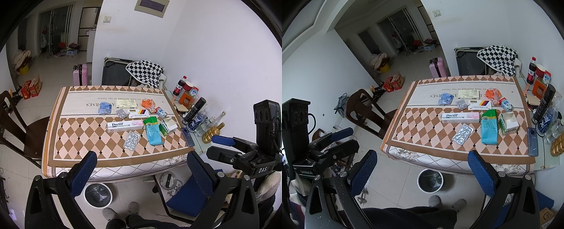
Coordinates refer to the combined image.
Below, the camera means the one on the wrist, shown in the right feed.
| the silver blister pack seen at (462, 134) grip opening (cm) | 6.4 |
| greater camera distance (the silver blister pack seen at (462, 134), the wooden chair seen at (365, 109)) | wooden chair |
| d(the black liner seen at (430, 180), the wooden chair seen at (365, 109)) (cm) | 111.2 |
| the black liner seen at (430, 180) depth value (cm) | 105.8 |
